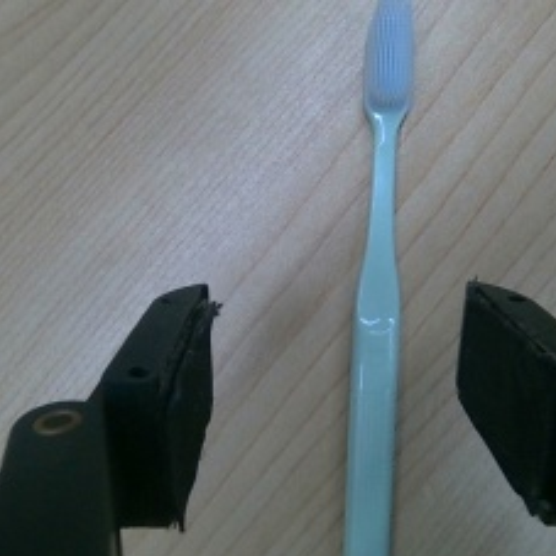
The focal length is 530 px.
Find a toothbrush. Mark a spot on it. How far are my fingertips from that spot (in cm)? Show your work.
Where the fingertips would meet: pixel (327, 329), depth ≈ 11.4 cm
Toothbrush: pixel (375, 304), depth ≈ 14.5 cm
Forward = object depth - fingertip depth = 14.5 - 11.4 = 3.1 cm
Right of the fingertips ≈ 1.6 cm
Down from the fingertips ≈ -0.5 cm
Total distance = sqrt(forward^2 + right^2 + down^2) = sqrt(3.1^2 + 1.6^2 + (-0.5)^2) = 3.5 cm
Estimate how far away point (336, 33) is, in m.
0.144
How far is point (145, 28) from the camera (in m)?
0.148
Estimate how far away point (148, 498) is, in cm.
7.3
